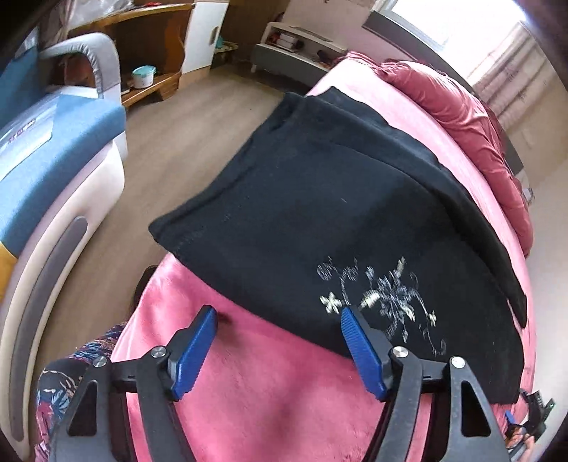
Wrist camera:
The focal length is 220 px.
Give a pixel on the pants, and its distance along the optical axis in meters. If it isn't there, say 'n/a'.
column 319, row 213, 0.157 metres

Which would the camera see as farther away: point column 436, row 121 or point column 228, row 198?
point column 436, row 121

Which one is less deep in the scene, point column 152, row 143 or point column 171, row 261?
point column 171, row 261

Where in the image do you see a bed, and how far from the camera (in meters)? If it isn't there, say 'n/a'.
column 266, row 391, 0.104 metres

